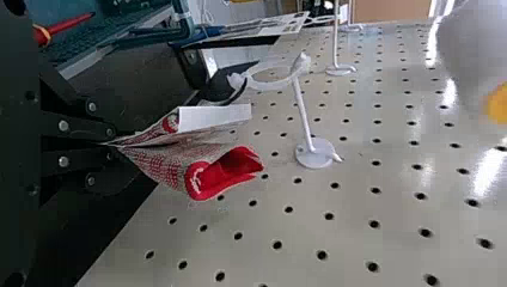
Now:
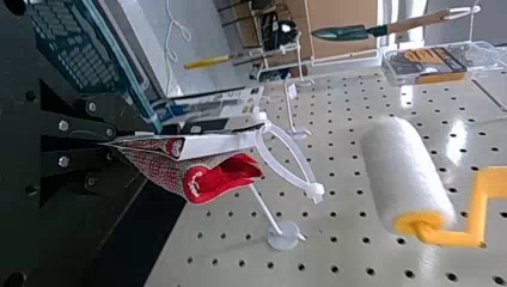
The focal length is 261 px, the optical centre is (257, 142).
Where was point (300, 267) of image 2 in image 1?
[334, 185]
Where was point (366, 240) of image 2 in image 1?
[417, 167]
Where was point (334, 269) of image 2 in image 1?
[375, 190]
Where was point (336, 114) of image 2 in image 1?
[387, 55]
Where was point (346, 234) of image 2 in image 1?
[391, 160]
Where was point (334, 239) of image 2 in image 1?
[376, 163]
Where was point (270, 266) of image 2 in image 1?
[298, 181]
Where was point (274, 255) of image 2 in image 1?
[303, 172]
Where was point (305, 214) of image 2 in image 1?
[343, 138]
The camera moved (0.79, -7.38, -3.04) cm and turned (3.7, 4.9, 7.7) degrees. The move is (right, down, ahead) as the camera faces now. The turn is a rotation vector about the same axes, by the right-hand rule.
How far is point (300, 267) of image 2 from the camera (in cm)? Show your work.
Same point in image 1: (334, 185)
Lens distortion: small
Corrected for the turn = (334, 185) rotated by (-3.7, -4.9, -7.7) degrees = (317, 192)
Parallax in y = 192 - 267 = -75 px
Pixels from centre = 192 - 142 = 50 px
Depth = (focal length * move down - pixels from centre * move ahead) / parallax = (261 * (-7.38) - 50 * (-3.04)) / (-75) = (-1926.18 - (-152)) / (-75) = -1774.18 / (-75) = 23.7 cm
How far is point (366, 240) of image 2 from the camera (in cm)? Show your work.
Same point in image 1: (417, 167)
Lens distortion: small
Corrected for the turn = (417, 167) rotated by (-3.7, -4.9, -7.7) degrees = (391, 163)
Parallax in y = 163 - 240 = -77 px
Pixels from centre = 163 - 142 = 21 px
Depth = (focal length * move down - pixels from centre * move ahead) / parallax = (261 * (-7.38) - 21 * (-3.04)) / (-77) = (-1926.18 - (-63.84)) / (-77) = -1862.34 / (-77) = 24.2 cm
